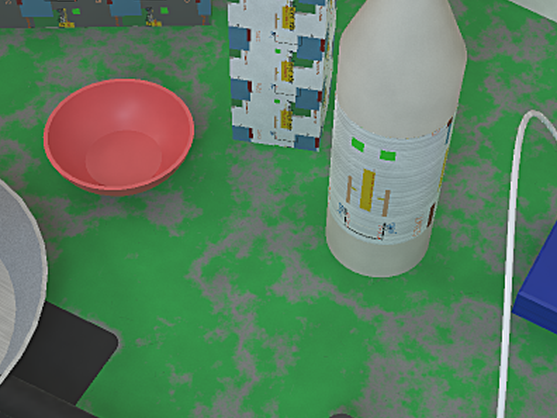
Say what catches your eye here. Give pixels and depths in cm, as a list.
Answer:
- bowl (118, 137): 81.0 cm

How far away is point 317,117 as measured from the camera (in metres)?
0.776

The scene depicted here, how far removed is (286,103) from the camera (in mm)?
770

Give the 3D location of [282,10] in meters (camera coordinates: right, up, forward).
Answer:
(0.002, 0.132, 0.698)

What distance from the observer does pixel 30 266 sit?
708mm

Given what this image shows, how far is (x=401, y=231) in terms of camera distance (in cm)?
69.7

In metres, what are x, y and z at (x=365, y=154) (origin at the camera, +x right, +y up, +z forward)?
(0.053, 0.034, 0.640)

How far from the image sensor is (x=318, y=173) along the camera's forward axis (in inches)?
31.31

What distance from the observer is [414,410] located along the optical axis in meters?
0.678

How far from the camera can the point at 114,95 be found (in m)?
0.809

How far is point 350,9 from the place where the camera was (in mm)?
906
